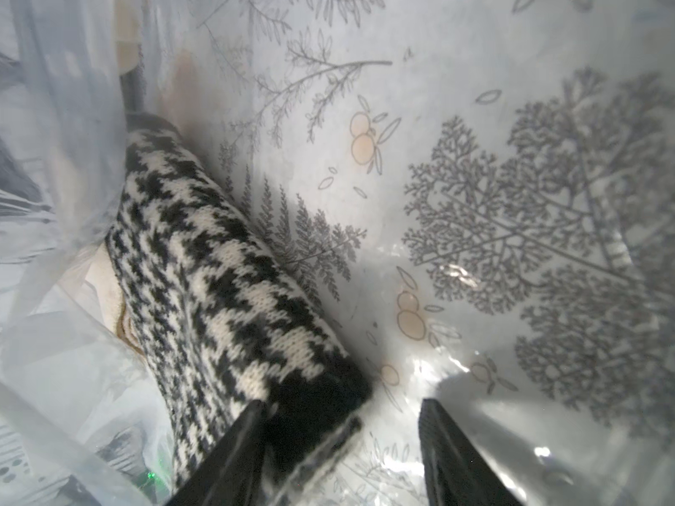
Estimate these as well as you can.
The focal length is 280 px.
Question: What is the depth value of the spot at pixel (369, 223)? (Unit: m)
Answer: ~0.103 m.

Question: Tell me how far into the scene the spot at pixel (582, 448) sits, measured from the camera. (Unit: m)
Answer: ~0.070 m.

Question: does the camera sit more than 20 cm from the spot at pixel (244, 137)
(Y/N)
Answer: N.

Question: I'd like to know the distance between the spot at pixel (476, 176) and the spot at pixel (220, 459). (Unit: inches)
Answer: ~3.6 in.

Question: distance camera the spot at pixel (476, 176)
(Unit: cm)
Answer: ~7.6 cm.

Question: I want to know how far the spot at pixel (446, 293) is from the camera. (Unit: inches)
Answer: ~3.4 in.

